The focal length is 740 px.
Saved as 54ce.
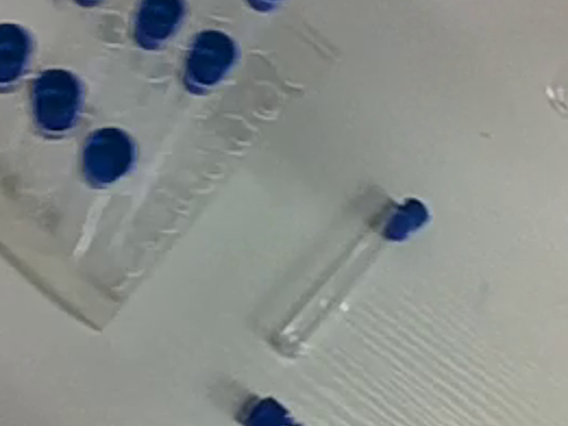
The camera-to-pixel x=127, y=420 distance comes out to 9.3 inches.
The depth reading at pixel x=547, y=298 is 12.6 inches.
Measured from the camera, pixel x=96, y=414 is 9.2 inches away.
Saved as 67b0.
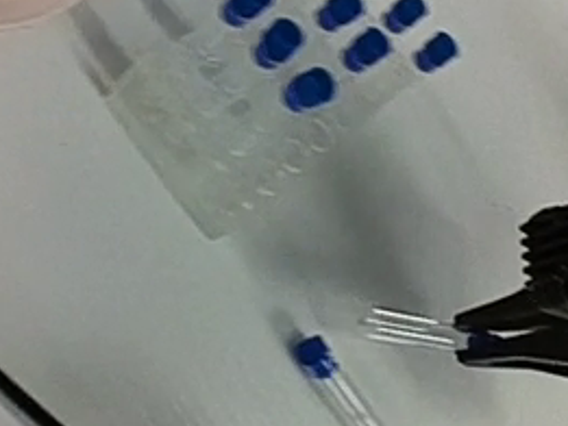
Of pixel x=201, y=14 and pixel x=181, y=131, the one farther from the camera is pixel x=201, y=14.
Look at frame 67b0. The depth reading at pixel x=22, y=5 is 5.1 inches.
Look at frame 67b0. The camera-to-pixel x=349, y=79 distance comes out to 11.5 inches.
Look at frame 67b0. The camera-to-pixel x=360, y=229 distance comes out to 14.0 inches.
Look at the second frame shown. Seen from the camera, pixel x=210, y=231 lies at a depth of 12.0 inches.
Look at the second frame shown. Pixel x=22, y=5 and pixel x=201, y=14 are 8.8 inches apart.
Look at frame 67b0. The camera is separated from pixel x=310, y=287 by 12.9 inches.
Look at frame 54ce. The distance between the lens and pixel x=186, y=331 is 10.0 inches.
